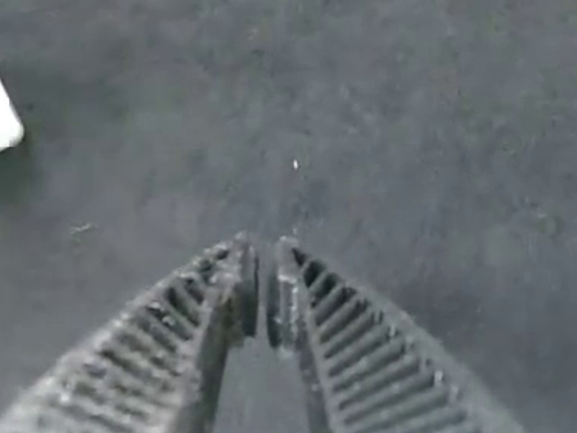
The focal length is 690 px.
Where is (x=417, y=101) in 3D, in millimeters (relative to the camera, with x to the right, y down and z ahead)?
(35, -31, 186)

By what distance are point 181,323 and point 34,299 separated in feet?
0.266

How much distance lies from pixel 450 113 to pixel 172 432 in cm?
12.5

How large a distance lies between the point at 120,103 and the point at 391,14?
80 millimetres

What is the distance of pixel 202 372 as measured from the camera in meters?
0.099

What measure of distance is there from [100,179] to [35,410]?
0.101m

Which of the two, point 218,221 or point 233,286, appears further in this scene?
point 218,221

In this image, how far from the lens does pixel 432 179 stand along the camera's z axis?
17.9 centimetres

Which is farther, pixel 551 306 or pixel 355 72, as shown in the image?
pixel 355 72

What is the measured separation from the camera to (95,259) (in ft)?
0.573

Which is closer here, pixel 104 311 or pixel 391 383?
pixel 391 383

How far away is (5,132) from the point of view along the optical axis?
0.577ft

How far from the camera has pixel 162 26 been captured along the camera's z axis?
0.196m

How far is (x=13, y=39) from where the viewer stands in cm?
19.7

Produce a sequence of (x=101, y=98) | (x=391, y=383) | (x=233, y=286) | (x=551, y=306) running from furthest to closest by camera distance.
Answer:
(x=101, y=98) > (x=551, y=306) > (x=233, y=286) > (x=391, y=383)

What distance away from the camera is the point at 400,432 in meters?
0.087

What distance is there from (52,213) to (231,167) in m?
0.047

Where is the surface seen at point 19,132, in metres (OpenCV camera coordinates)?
(-0.070, -0.022, 0.183)

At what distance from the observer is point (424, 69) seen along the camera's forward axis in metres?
0.189

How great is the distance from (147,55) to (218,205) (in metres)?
0.050

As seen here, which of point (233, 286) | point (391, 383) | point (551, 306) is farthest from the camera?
point (551, 306)

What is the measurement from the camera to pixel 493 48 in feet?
0.626

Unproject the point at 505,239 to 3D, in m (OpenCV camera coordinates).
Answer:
(0.054, 0.006, 0.173)
